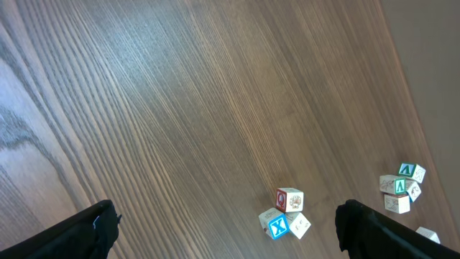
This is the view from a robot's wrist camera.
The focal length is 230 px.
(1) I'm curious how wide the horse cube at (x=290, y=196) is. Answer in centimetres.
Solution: about 4 centimetres
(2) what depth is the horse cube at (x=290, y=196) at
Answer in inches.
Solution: about 14 inches
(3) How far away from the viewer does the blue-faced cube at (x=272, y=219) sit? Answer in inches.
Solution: about 13 inches
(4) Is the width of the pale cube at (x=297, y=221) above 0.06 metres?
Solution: no
